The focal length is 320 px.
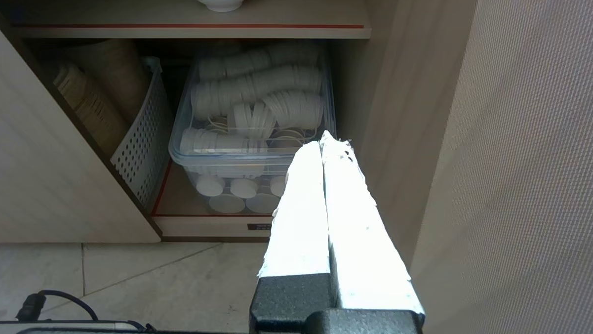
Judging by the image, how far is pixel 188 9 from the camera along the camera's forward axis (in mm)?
473

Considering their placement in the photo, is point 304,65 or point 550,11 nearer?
point 550,11

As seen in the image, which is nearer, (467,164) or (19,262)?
(467,164)

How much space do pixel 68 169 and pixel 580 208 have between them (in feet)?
1.997

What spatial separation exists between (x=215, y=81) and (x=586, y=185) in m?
0.665

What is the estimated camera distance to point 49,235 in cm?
69.7

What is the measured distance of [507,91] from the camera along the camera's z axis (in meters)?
0.178

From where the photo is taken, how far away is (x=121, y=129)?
2.091 feet

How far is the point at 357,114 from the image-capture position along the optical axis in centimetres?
50.2

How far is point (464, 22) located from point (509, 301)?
0.182 meters

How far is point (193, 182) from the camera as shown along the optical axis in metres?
0.646

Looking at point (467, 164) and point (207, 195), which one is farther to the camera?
point (207, 195)

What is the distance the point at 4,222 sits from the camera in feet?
2.104

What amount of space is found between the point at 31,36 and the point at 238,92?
34.9 centimetres

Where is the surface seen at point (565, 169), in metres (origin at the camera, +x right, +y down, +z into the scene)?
(0.128, 0.001, 0.149)

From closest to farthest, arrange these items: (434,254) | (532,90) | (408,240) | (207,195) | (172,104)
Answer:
1. (532,90)
2. (434,254)
3. (408,240)
4. (207,195)
5. (172,104)

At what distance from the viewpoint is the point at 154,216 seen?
0.695 meters

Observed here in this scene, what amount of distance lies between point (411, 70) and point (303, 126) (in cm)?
39.3

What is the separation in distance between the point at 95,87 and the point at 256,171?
0.336 metres

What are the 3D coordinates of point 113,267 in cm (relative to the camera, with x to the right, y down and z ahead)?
(-43.3, 23.7, 74.2)

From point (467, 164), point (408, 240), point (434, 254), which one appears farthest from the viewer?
point (408, 240)

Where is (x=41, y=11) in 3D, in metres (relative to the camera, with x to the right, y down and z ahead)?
(-0.372, -0.227, 0.456)

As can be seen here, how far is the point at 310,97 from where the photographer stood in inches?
26.52
